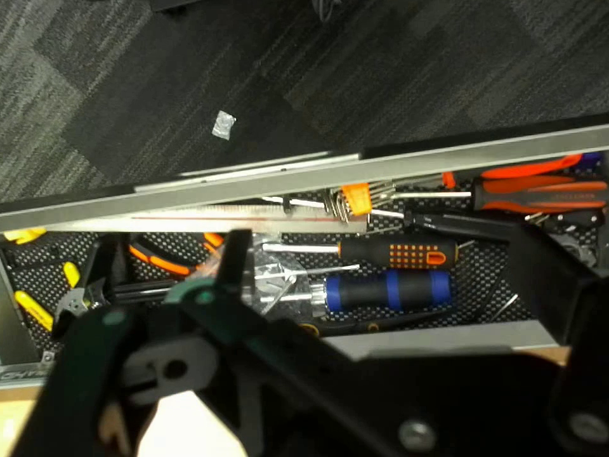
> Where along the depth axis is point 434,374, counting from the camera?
Roughly 8.5 cm.
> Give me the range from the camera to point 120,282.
The depth is 48.1 cm.
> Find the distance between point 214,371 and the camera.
The depth is 11.6 cm.
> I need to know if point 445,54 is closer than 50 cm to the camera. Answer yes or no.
no
